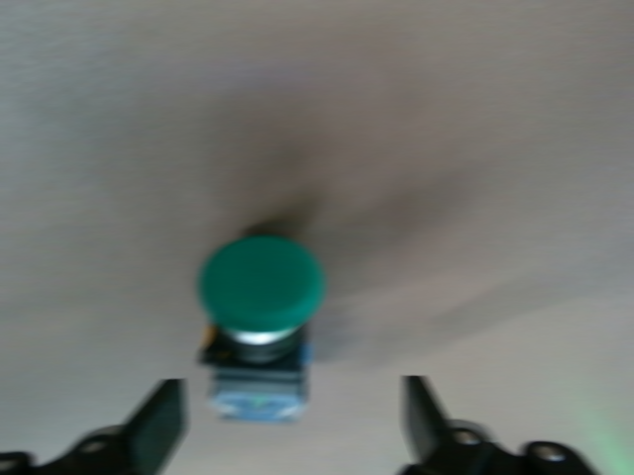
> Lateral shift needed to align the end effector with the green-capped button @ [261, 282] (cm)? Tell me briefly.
Just about 0.7cm to the left.
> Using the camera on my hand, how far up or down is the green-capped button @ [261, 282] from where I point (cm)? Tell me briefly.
Moving 5.4cm up aligns it.
